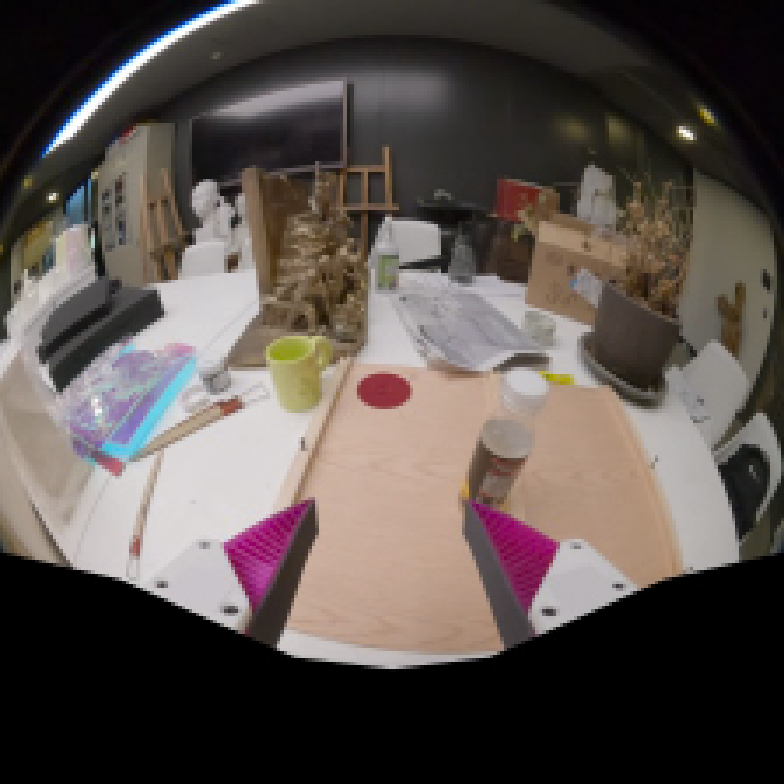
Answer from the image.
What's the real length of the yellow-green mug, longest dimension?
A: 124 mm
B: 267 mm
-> A
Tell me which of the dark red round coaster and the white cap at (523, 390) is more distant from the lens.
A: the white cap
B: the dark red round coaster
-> B
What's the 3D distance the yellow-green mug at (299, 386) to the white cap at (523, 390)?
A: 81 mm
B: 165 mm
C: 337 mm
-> C
